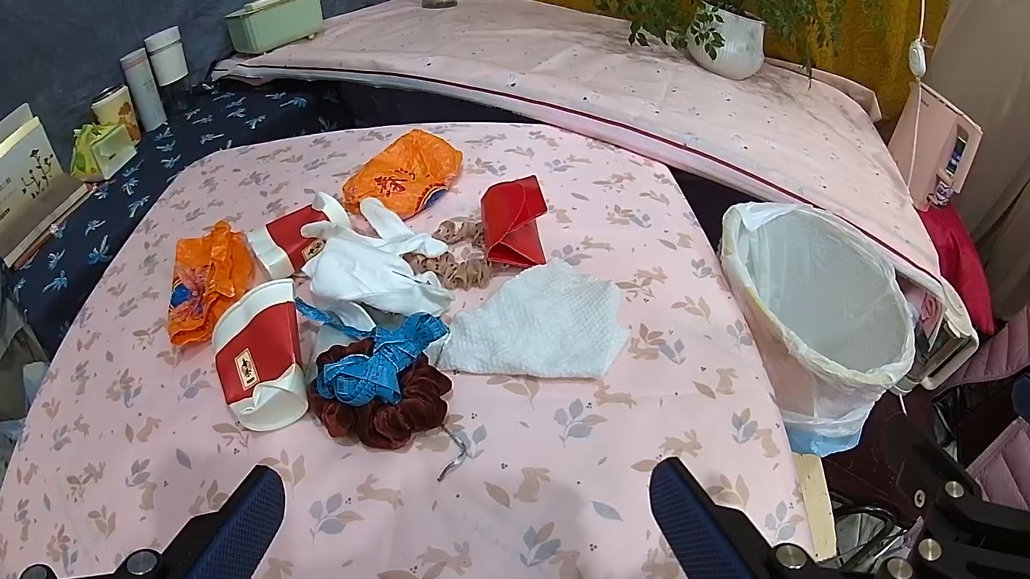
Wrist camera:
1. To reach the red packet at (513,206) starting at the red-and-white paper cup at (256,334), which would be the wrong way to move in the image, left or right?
left
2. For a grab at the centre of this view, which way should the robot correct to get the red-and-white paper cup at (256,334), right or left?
left
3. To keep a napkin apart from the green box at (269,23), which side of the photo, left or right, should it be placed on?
right
